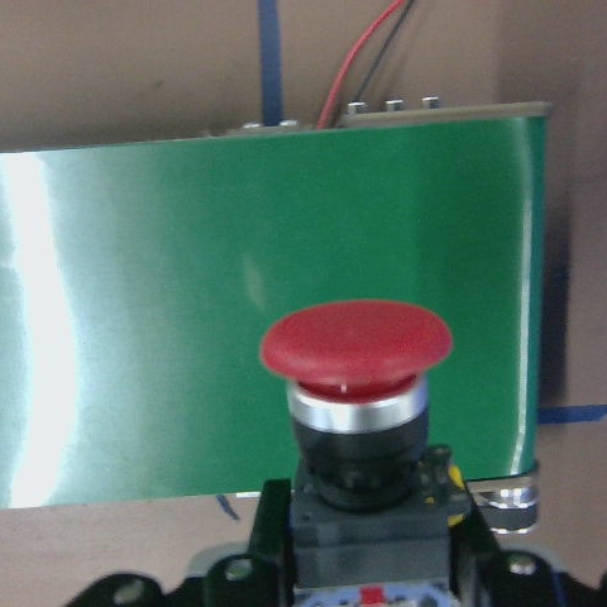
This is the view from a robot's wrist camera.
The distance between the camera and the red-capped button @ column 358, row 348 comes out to six inches.
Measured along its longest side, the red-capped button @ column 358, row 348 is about two inches.
